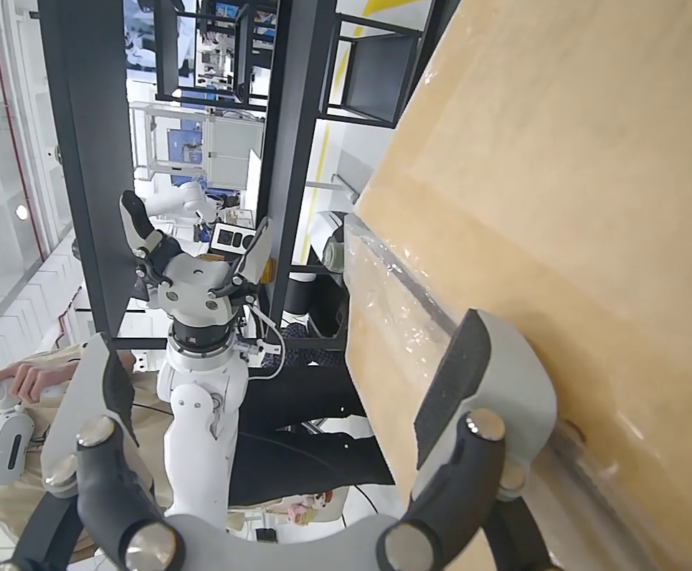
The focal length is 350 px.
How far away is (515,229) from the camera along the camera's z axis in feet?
0.444

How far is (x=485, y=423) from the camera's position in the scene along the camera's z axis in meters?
0.074

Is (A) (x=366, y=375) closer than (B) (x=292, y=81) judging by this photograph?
Yes

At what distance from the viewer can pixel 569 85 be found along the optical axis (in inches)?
4.62

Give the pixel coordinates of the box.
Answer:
[566, 171]

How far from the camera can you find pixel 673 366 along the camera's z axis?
0.300 feet

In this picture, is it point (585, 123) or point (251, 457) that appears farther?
point (251, 457)

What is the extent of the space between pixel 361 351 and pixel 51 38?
0.528 metres

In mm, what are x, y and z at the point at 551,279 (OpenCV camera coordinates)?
(67, -1, 122)

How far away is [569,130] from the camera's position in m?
0.118

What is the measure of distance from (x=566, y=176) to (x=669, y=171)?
0.093ft

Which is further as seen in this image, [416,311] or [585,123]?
[416,311]

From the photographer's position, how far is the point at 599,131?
11.0 centimetres

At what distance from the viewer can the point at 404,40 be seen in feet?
4.610

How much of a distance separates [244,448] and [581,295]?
751 millimetres

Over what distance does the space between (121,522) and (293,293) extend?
1.227m

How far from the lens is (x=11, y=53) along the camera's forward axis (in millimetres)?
3580

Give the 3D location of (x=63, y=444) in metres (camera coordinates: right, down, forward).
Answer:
(-0.063, 0.036, 0.069)
